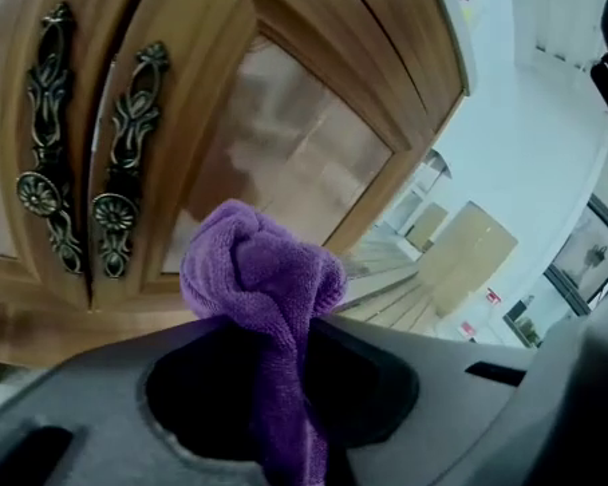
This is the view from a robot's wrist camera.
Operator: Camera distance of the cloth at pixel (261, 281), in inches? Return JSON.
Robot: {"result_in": 3}
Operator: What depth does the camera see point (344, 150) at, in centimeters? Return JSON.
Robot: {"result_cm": 15}
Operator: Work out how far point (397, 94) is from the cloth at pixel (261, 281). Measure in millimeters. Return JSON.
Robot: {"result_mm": 164}
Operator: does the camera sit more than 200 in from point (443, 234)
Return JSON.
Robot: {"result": false}
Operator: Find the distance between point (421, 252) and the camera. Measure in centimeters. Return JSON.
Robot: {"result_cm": 193}
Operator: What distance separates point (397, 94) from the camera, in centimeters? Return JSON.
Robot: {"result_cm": 13}
